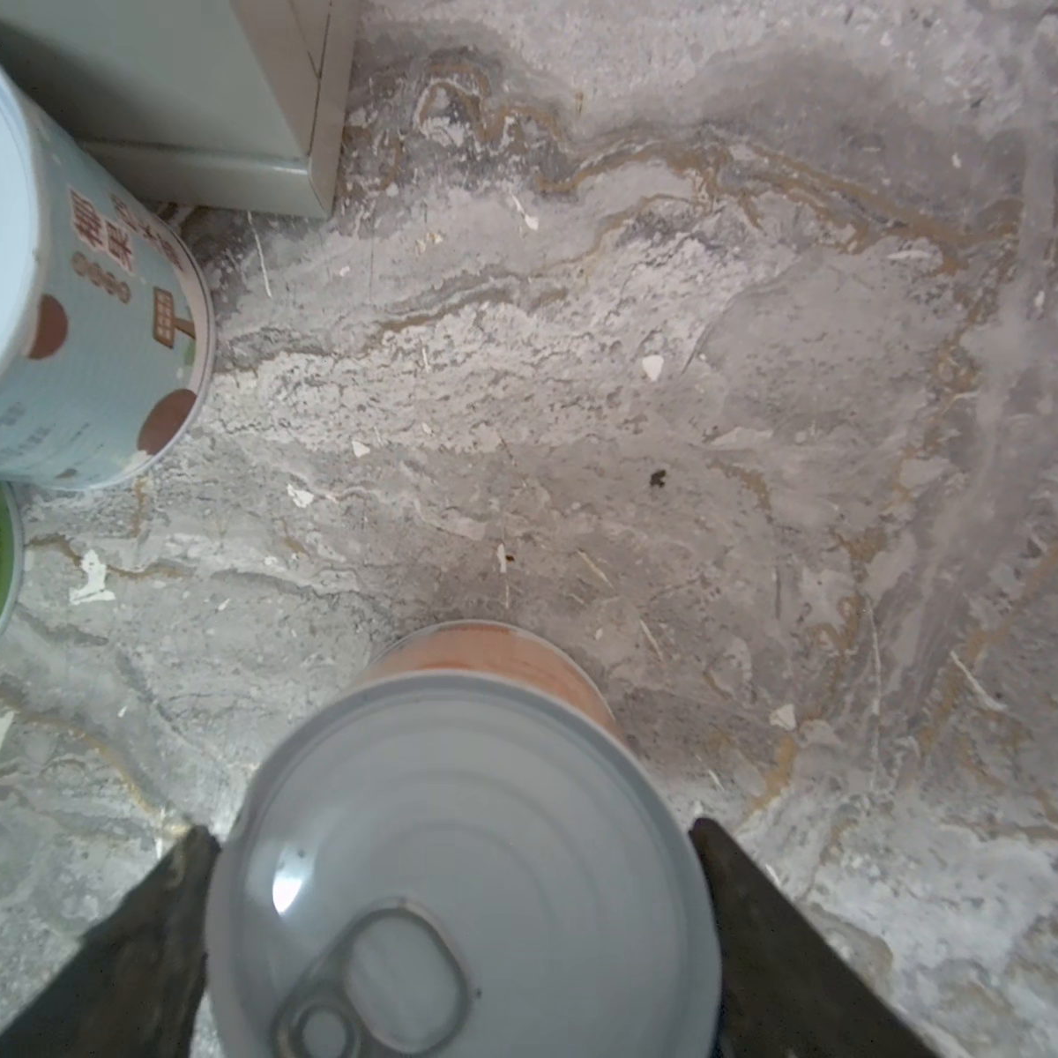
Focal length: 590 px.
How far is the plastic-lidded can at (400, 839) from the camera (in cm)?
8.6
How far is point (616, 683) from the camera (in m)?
0.147
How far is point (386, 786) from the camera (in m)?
0.088
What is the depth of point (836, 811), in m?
0.142
